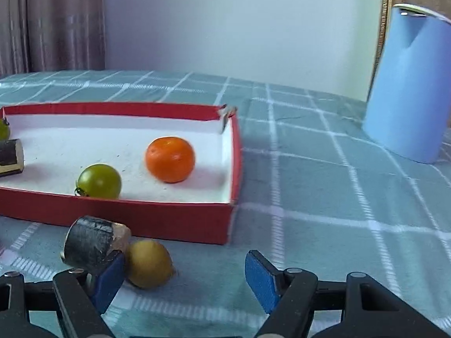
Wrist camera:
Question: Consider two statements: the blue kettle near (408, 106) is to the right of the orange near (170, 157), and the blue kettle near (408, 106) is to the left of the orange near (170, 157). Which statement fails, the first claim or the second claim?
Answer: The second claim

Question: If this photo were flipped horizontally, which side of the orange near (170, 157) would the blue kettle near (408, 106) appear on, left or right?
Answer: Left

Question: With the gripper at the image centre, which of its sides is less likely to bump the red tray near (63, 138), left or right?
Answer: Right

